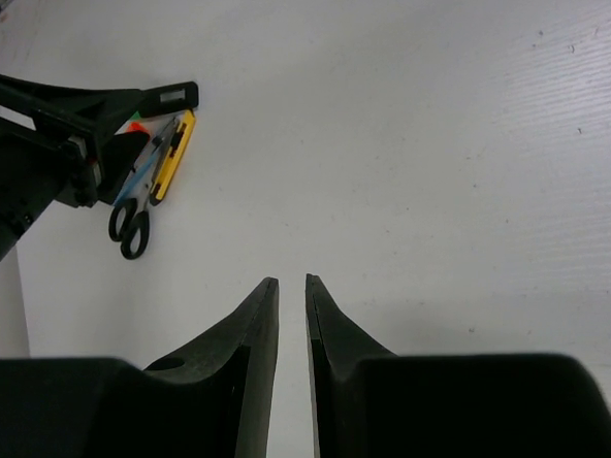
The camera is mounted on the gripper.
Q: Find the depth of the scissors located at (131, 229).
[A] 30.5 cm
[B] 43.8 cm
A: [B]
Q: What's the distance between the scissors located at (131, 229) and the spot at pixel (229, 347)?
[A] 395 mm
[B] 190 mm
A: [A]
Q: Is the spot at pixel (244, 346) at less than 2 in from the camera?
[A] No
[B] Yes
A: [A]
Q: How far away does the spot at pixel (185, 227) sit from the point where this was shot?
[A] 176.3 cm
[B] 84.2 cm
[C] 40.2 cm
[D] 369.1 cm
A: [C]
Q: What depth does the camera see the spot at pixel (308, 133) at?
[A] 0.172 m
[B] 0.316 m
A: [B]
